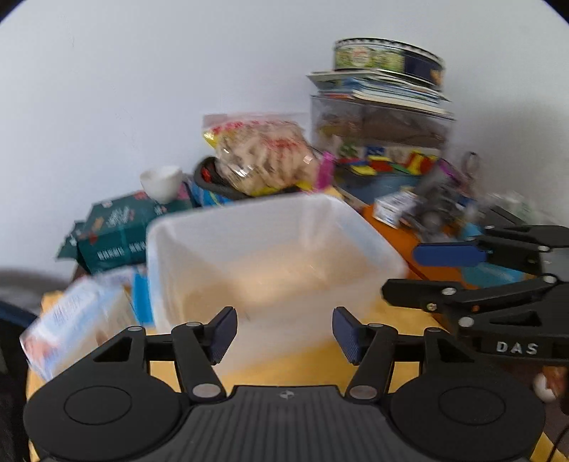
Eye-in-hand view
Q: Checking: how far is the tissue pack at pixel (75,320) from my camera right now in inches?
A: 9.2 inches
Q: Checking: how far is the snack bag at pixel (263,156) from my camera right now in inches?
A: 20.0 inches
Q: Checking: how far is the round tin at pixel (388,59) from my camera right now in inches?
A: 14.2 inches
